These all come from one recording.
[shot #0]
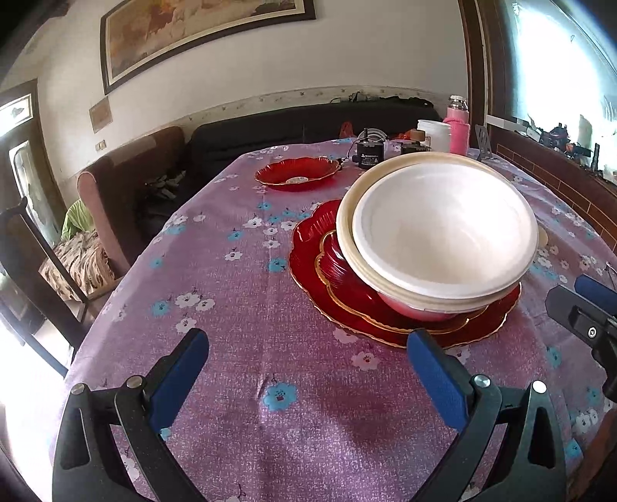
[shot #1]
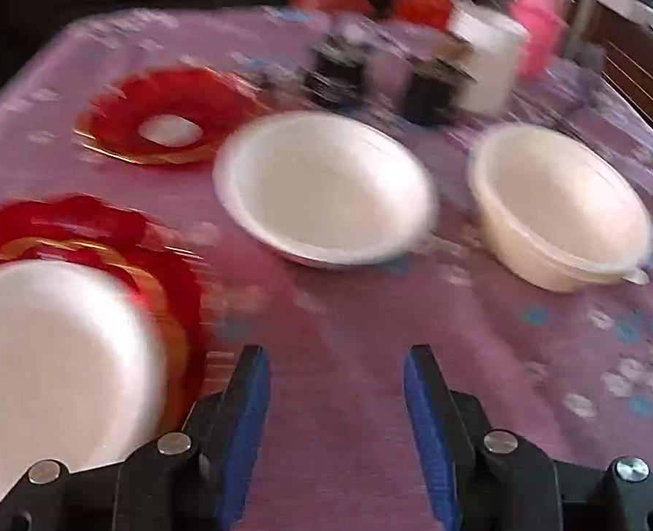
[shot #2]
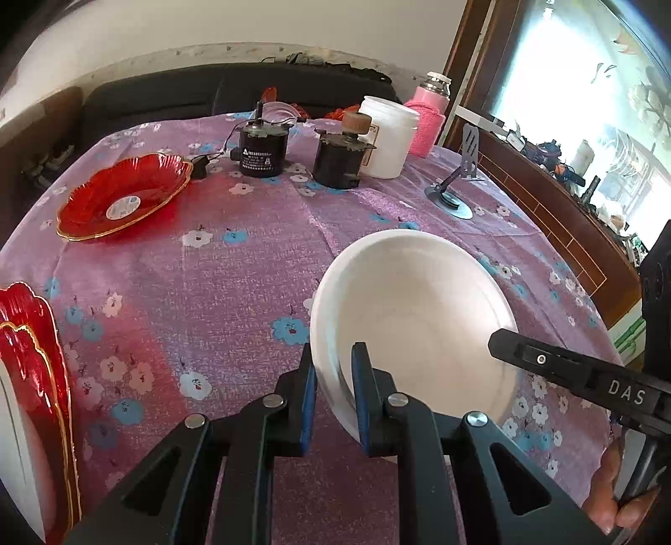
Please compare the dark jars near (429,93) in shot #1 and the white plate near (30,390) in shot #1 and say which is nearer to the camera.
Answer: the white plate
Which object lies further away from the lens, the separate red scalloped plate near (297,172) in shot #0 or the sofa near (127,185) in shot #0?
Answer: the sofa
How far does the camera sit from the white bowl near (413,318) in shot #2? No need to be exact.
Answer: approximately 16 centimeters
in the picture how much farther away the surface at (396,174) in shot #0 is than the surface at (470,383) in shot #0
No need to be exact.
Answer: approximately 12 centimeters
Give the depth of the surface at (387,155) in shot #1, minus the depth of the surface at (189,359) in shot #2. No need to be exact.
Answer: 18 centimeters
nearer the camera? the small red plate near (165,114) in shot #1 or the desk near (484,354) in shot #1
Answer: the desk
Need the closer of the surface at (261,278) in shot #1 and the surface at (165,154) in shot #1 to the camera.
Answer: the surface at (261,278) in shot #1
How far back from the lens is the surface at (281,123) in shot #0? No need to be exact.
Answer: approximately 135 centimeters
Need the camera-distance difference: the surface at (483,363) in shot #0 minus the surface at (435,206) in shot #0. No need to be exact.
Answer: approximately -4 centimeters
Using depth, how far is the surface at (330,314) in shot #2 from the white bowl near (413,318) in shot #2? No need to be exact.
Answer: approximately 7 centimeters
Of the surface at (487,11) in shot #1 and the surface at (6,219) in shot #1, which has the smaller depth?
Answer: the surface at (6,219) in shot #1
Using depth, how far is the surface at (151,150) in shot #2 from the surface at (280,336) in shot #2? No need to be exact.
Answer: approximately 38 centimeters
